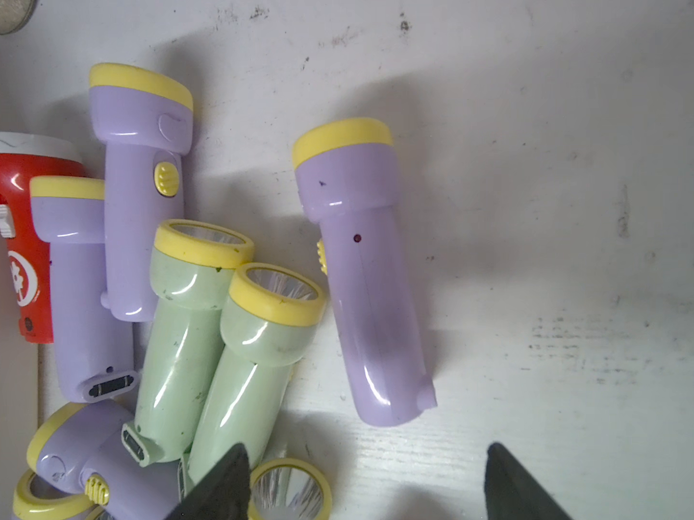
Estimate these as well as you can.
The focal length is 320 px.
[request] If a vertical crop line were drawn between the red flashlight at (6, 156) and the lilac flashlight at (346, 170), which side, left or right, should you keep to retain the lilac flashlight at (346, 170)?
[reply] right
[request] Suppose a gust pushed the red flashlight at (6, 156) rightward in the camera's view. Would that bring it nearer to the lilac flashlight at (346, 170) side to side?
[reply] yes
